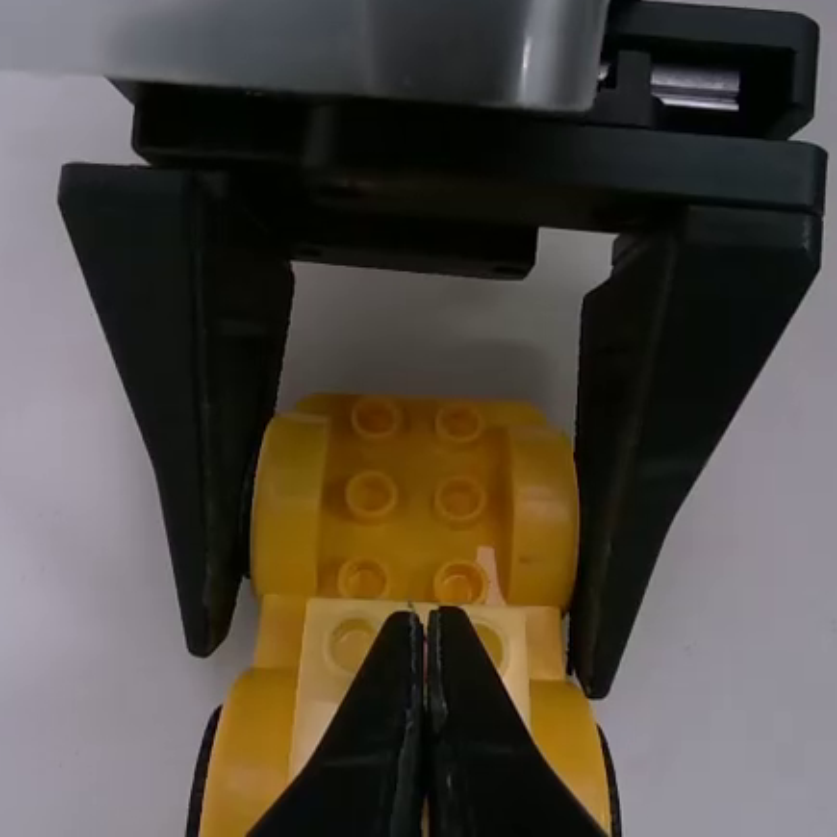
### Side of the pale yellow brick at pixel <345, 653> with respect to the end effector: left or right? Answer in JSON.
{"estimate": "left"}

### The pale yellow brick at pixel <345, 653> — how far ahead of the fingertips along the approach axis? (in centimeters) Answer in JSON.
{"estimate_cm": 0.5}

